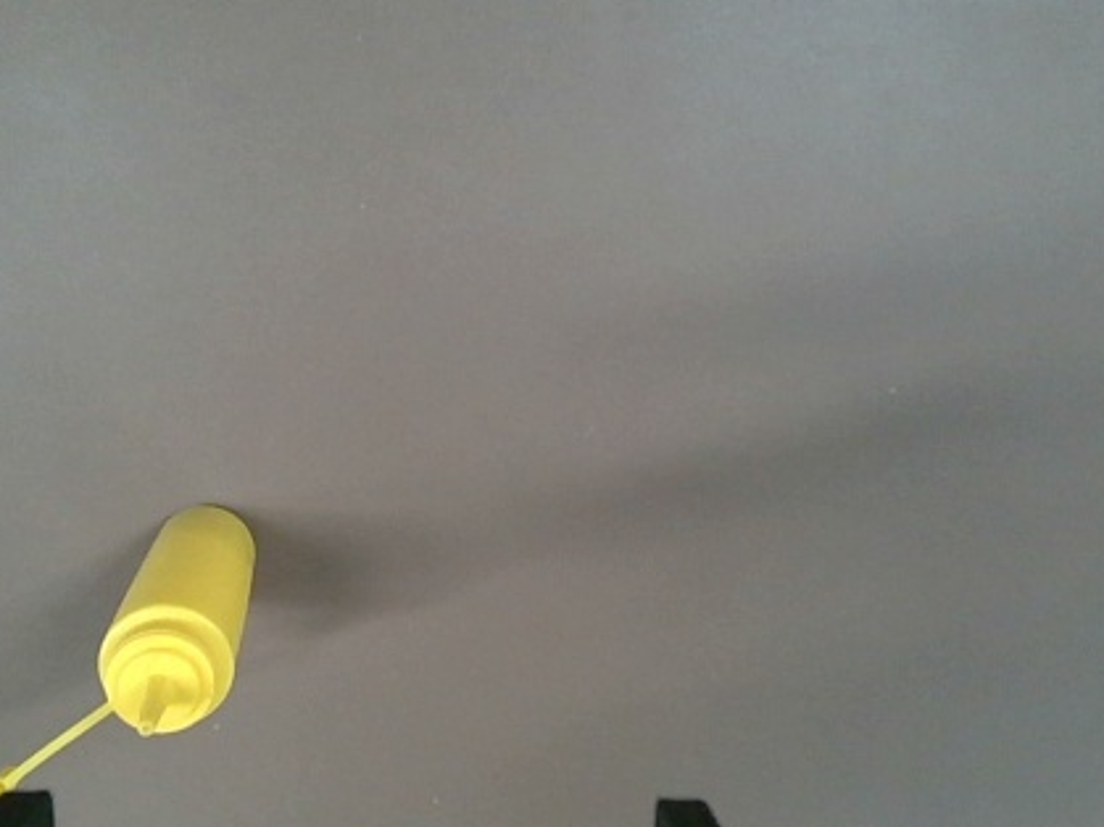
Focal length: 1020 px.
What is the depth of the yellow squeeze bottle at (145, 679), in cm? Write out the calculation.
Actual span ≈ 4.5 cm
Edge pixels: (101, 649), (201, 718)
Span in the image = √((201 - 101)² + (718 - 649)²) = 121 px
Distance = focal length · actual span / span in the image = 1020 · 4.5 / 121 = 37.9 cm
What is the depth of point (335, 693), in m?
0.518
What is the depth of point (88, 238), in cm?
45.9
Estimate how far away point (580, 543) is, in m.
0.509
